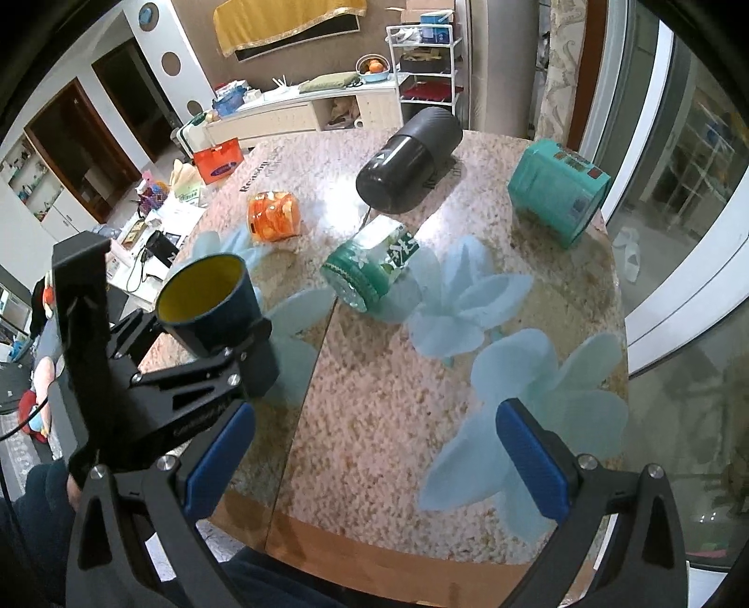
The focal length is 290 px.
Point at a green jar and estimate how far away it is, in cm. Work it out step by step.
Pixel: (363, 269)
Edge pixels: (350, 239), (392, 283)
Apparent span = √((392 − 350)² + (283 − 239)²) = 61 px
True span ≈ 5.6 cm
Depth = focal length × true span / apparent span = 290 × 5.6 / 61 = 26.6 cm
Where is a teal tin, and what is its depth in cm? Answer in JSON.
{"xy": [555, 184], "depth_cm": 23.2}
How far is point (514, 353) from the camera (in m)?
0.25
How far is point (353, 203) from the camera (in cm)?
37.2
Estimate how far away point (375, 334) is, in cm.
28.5
